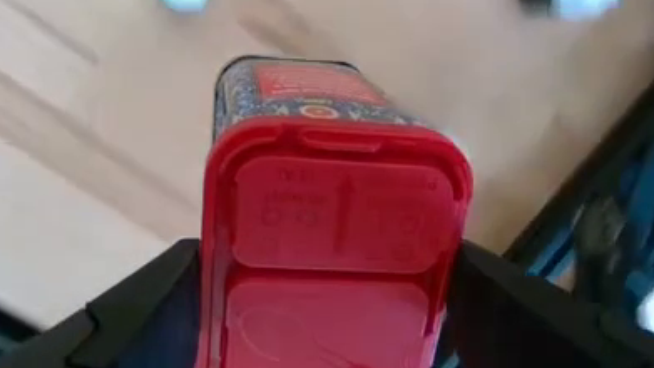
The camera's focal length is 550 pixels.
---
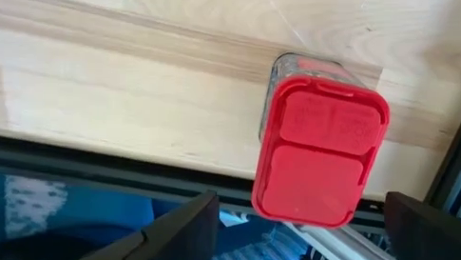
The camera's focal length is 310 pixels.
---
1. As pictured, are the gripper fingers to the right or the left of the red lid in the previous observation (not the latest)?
right
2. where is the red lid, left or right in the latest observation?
right
